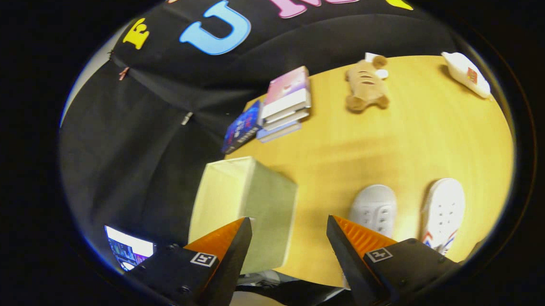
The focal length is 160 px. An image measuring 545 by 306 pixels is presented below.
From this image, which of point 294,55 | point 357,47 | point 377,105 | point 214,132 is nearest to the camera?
point 377,105

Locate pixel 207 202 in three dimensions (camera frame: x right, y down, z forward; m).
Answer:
(-0.188, 0.157, 0.398)

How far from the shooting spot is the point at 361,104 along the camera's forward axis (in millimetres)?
333

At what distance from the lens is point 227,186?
1.471 feet

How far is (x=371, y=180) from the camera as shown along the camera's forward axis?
0.272 meters

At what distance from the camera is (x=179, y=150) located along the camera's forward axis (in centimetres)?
91.9

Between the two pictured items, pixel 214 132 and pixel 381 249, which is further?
pixel 214 132

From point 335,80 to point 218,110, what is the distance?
2.843 feet

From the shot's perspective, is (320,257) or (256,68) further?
(256,68)

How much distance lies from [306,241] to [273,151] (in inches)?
13.17

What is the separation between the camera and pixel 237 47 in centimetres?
57.4

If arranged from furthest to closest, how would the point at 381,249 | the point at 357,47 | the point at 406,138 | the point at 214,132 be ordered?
the point at 214,132 > the point at 357,47 > the point at 406,138 > the point at 381,249

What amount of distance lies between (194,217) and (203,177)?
0.134 m

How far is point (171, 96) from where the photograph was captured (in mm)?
897

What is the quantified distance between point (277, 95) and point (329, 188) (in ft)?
1.229

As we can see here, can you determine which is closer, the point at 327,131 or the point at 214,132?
the point at 327,131

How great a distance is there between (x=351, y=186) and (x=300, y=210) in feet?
0.454

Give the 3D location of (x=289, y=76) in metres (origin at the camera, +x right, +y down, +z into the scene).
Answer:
(0.056, -0.332, 0.526)

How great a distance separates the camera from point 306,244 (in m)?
0.292

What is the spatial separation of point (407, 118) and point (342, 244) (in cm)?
36.9

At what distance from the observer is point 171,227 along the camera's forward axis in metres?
0.738

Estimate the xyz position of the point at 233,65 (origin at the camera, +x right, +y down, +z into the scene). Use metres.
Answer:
(-0.224, -0.533, 0.698)

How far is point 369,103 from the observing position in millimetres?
327
